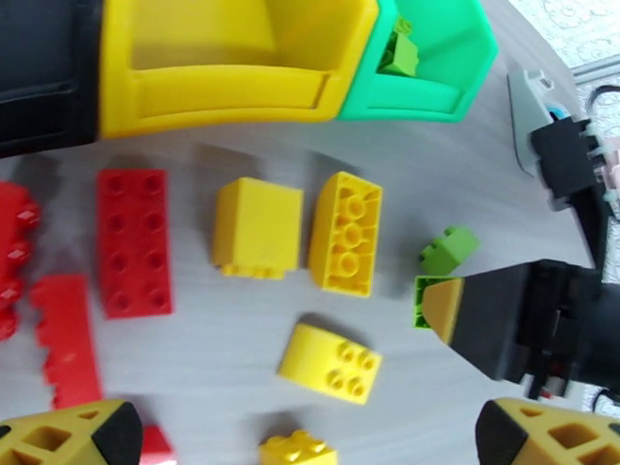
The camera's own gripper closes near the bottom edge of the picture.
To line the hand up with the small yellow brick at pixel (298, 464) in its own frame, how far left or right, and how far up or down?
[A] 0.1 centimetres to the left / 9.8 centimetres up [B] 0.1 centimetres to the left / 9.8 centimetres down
[B]

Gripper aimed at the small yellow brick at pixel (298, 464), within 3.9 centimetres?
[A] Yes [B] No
[B]

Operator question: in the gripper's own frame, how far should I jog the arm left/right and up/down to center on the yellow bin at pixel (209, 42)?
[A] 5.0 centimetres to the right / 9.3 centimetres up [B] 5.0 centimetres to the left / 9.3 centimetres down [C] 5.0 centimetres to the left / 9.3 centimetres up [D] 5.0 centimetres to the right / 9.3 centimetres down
[C]

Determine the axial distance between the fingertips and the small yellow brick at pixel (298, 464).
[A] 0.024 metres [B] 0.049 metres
[B]

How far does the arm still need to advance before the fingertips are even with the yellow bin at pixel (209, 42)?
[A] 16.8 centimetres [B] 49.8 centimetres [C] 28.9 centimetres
[A]

